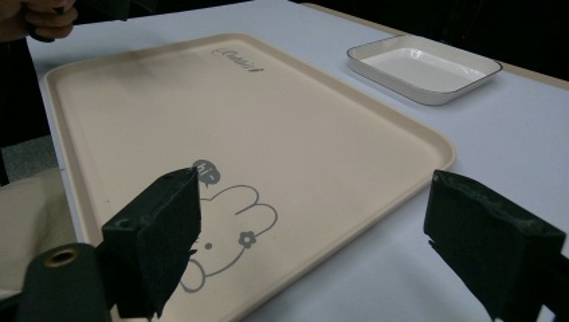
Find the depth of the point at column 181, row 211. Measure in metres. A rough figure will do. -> 0.08
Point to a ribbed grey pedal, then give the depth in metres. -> not in view
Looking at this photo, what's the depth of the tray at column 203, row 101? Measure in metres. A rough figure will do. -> 0.31
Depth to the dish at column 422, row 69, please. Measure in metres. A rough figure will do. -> 0.38
